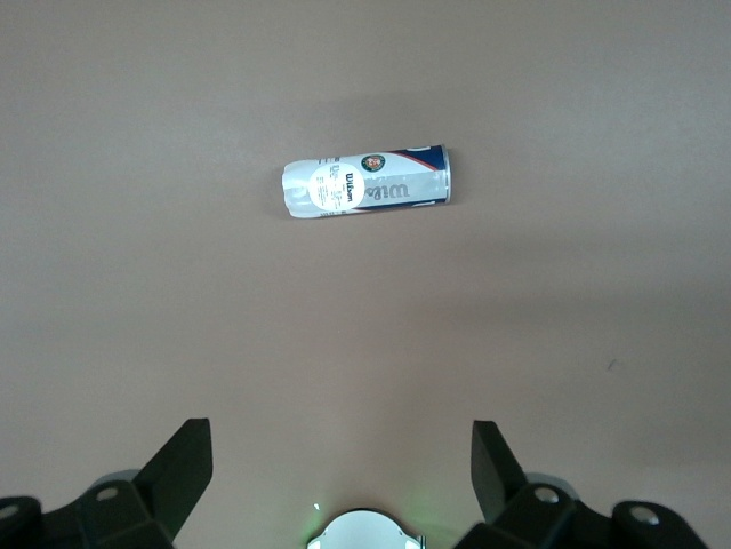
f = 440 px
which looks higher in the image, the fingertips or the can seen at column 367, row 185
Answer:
The can seen at column 367, row 185.
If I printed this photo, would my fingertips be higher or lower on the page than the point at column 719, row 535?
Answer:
Higher.
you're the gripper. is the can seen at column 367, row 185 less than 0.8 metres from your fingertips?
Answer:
Yes.
